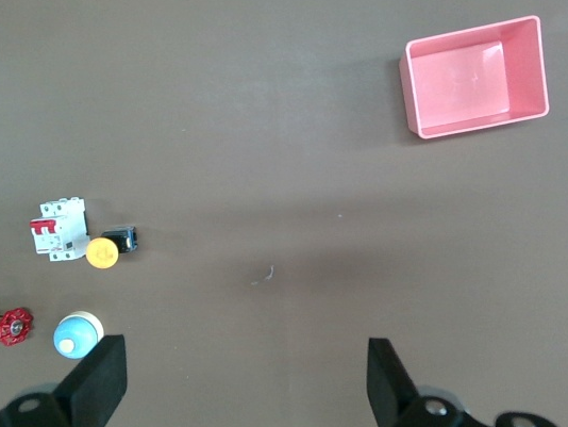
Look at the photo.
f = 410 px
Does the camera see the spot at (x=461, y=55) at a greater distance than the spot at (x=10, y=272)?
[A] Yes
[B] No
[B]

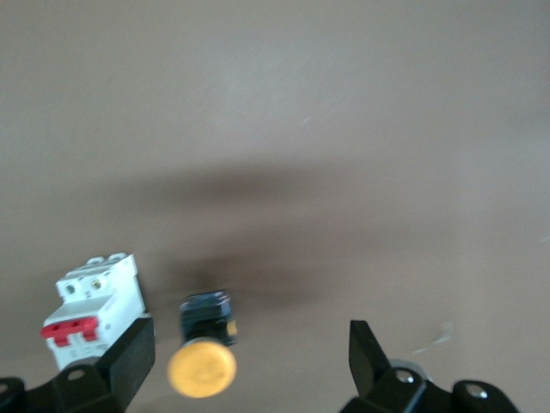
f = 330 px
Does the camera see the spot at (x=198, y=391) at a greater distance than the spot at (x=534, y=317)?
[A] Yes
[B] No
[B]

